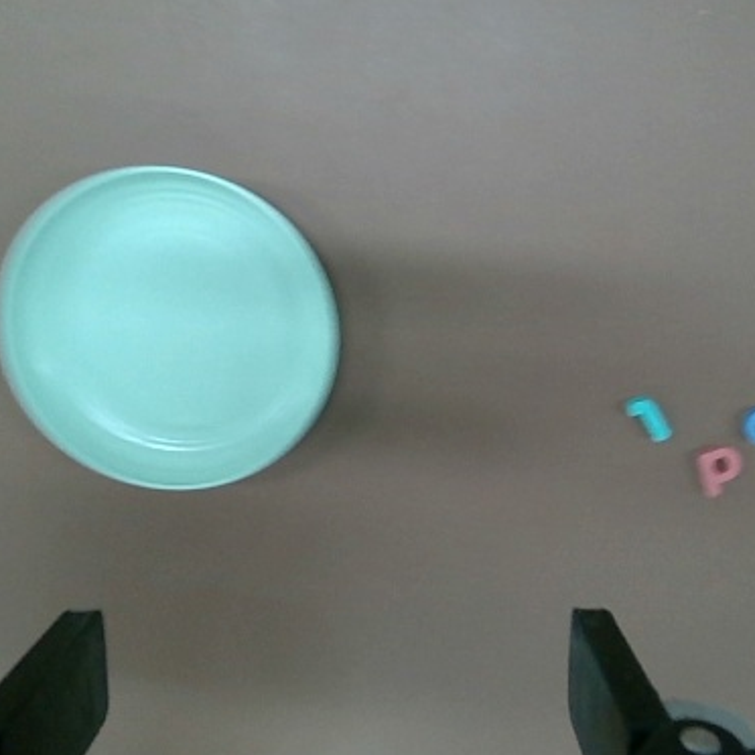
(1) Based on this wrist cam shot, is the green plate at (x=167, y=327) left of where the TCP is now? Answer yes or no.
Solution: Yes.
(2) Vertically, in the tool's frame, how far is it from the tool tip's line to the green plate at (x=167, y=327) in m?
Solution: Viewed through the wrist-mounted camera, the green plate at (x=167, y=327) is displaced vertically from the gripper's boresight by 0.04 m up.
